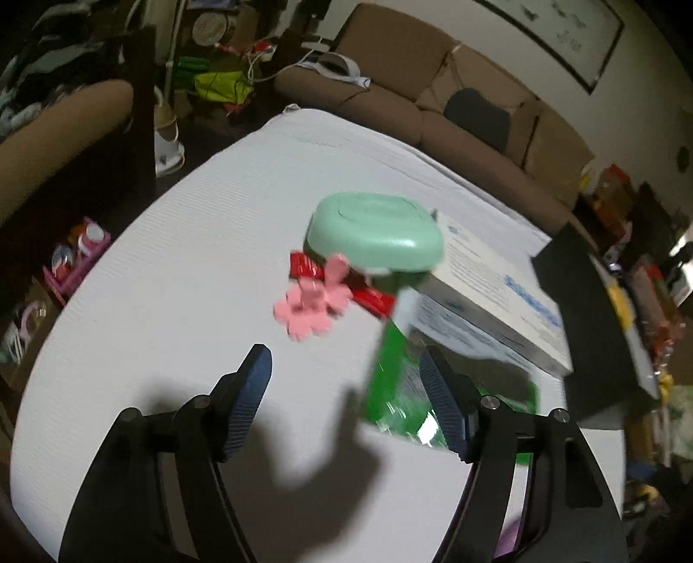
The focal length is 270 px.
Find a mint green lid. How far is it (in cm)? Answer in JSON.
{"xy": [379, 231], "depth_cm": 21.9}
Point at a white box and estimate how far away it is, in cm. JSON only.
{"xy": [475, 284], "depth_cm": 25.6}
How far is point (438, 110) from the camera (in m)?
1.084
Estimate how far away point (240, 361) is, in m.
0.168
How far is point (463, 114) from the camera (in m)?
1.046
